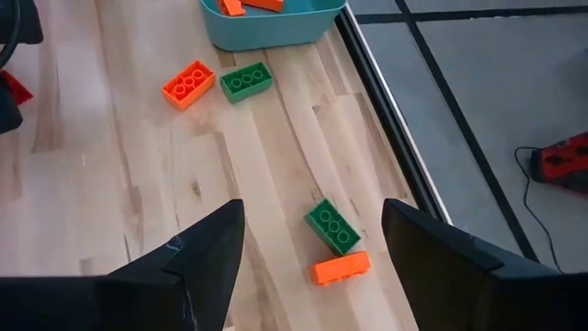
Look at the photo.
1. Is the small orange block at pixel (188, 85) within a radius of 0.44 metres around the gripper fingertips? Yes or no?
Yes.
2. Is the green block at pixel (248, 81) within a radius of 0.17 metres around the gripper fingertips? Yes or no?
No.
